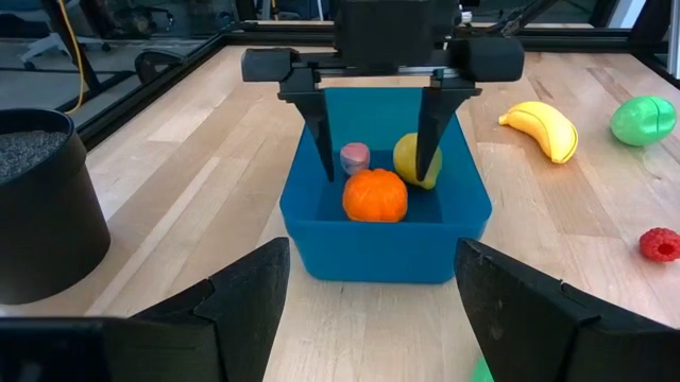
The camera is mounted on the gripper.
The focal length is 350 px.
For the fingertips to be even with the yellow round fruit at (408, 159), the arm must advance 20 cm.
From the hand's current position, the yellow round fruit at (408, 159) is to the right.
